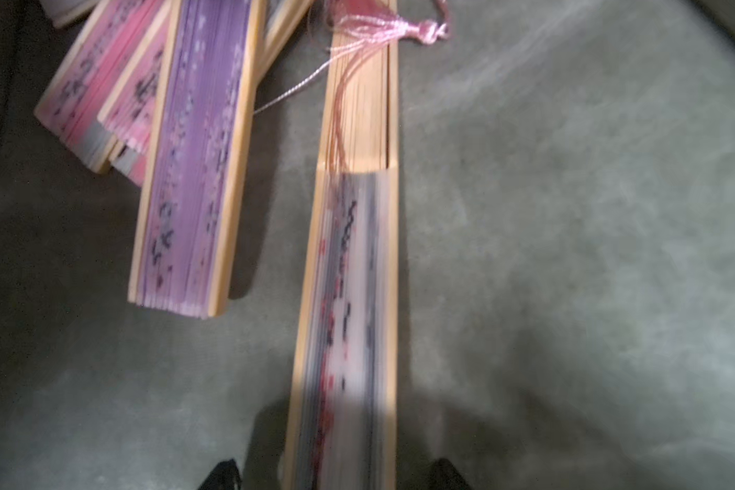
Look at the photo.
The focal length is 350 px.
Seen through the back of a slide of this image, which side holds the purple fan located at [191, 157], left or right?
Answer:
Right.
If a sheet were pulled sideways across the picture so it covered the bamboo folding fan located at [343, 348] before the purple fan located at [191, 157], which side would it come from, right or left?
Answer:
Right.
